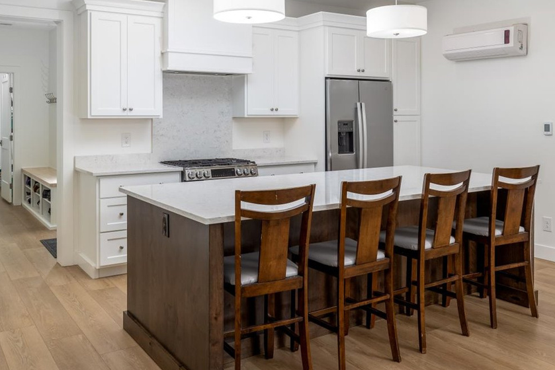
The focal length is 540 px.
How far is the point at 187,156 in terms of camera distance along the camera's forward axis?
534cm

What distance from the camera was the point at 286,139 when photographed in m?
5.97

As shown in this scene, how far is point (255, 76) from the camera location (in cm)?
535

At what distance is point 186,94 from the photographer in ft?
17.3

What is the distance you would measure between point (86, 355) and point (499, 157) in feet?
13.7

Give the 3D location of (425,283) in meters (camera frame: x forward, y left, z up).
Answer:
(3.38, -0.93, -0.62)

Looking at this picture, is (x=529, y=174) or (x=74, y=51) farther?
(x=74, y=51)

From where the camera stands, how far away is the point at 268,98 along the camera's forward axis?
215 inches

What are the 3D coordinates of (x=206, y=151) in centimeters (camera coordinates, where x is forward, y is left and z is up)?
(546, 71, 33)

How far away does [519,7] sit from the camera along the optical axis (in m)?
5.04

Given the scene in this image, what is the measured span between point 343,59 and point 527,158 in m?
2.00

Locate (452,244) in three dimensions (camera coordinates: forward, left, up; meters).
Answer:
(3.14, -1.02, -0.35)

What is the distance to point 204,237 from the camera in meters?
2.40

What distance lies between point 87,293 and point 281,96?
2681 mm

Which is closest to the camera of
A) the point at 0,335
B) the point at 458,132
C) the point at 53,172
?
the point at 0,335

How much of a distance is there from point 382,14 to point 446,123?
278cm

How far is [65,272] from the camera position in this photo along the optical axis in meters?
4.70

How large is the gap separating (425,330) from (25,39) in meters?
7.22

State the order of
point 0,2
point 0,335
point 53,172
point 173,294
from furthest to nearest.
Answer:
point 53,172 → point 0,2 → point 0,335 → point 173,294

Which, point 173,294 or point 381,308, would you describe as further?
point 381,308

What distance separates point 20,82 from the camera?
8030mm

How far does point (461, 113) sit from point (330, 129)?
1.46m
